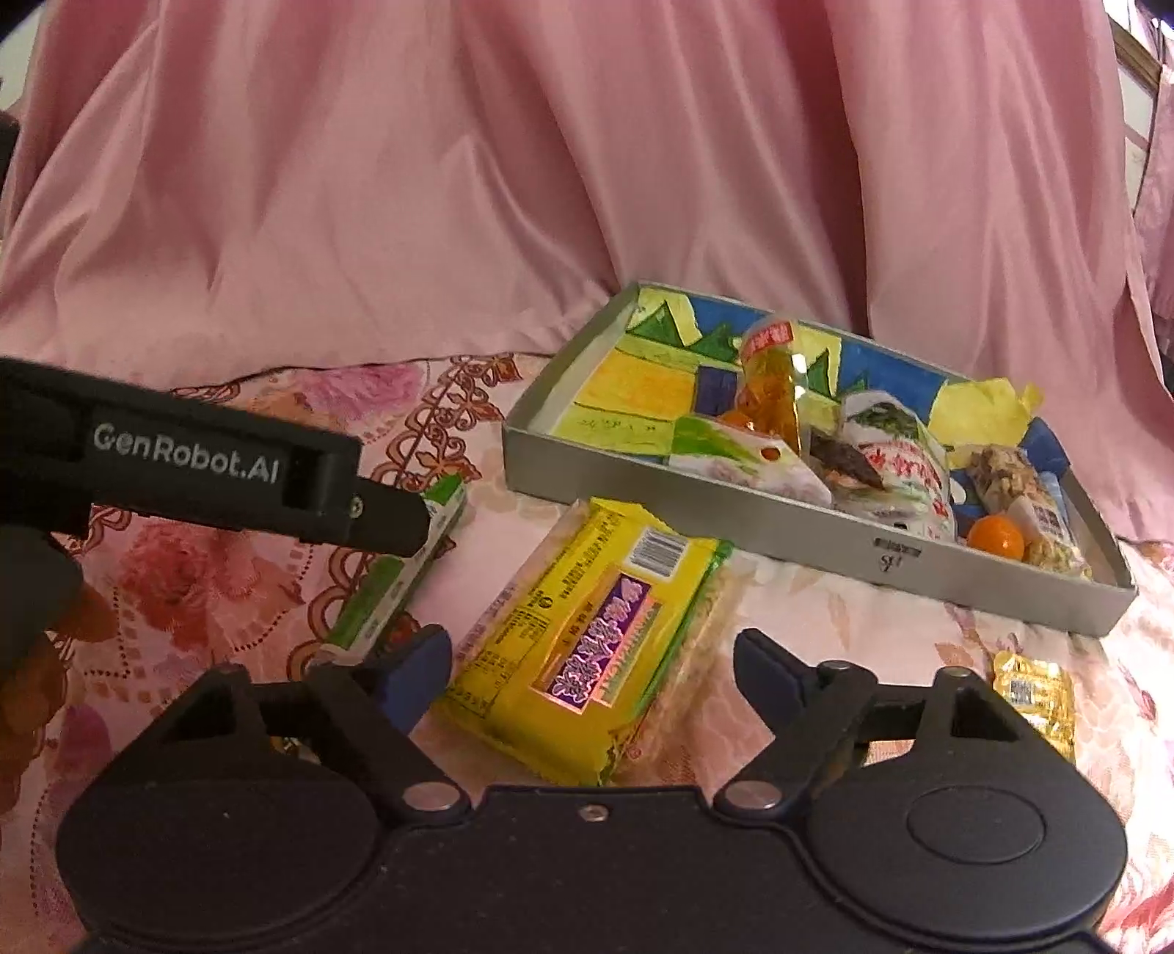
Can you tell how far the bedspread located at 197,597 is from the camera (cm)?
18.2
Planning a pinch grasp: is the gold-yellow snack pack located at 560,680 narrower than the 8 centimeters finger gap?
Yes
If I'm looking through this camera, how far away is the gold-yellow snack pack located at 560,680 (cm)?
15.3
